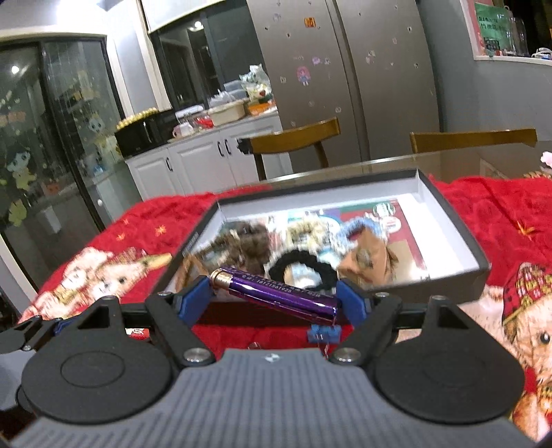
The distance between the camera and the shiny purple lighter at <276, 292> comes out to 0.13 m.
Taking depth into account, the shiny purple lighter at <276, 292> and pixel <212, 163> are 1.87 m apart.
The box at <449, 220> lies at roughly 0.24 m from the camera.
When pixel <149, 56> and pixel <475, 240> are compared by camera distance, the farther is pixel <149, 56>.
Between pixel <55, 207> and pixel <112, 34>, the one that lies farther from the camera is pixel <112, 34>.
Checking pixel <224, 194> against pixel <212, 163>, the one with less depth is pixel <224, 194>.
